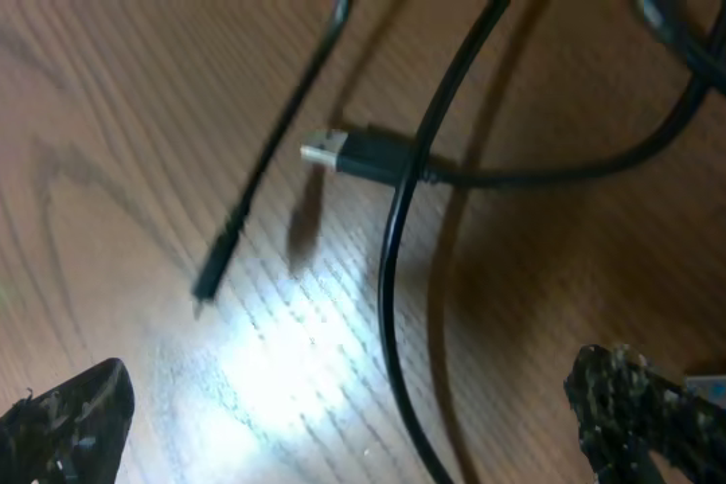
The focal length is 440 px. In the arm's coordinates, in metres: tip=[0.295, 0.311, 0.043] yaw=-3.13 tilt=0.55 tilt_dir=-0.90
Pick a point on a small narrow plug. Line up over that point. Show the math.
Small narrow plug: pixel (211, 280)
Spot straight below the gripper: (395, 345)
Offset right in the picture ≈ -0.074 m
Offset up in the picture ≈ 0.018 m
Picture right, in the arm's axes = (cos(yaw), sin(yaw)) = (cos(-3.13), sin(-3.13)) = (-1.000, -0.012)
Picture up, in the arm's axes = (-sin(yaw), cos(yaw)) = (0.012, -1.000)
Move = offset right × picture right + offset up × picture up = -0.074 × (-1.000, -0.012) + 0.018 × (0.012, -1.000) = (0.074, -0.017) m
Target = tip + move = (0.295, 0.311) + (0.074, -0.017) = (0.369, 0.294) m
Distance to move = √(0.074² + (-0.017)²) = 0.076 m
Lined up already (within 0.02 m)? 0.076 ≥ 0.02, so no
